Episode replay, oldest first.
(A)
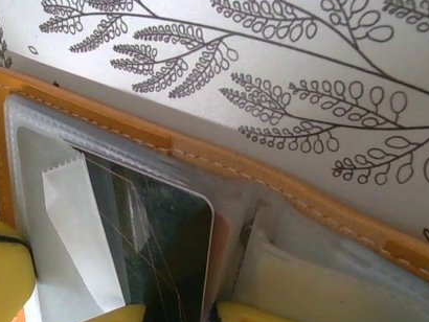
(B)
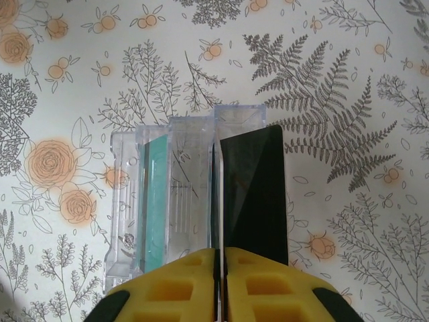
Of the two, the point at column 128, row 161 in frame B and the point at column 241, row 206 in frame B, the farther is the point at column 128, row 161 in frame B.
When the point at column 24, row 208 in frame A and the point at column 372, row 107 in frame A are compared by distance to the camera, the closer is the point at column 372, row 107 in frame A.
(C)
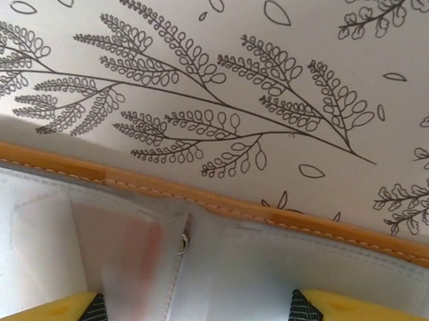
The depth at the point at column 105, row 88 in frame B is 0.22 m.
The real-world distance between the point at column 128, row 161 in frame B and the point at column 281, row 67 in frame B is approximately 0.15 m.
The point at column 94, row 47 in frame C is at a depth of 0.08 m.
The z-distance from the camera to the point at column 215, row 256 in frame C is 0.09 m.
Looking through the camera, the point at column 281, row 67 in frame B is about 0.22 m away.
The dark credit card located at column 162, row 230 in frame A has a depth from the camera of 0.08 m.
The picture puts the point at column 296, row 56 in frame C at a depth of 0.08 m.
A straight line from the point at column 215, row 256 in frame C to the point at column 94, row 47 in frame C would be 0.06 m long.
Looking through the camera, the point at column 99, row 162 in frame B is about 0.21 m away.
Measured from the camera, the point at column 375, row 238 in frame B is 0.21 m away.
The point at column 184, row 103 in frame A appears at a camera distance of 0.08 m.
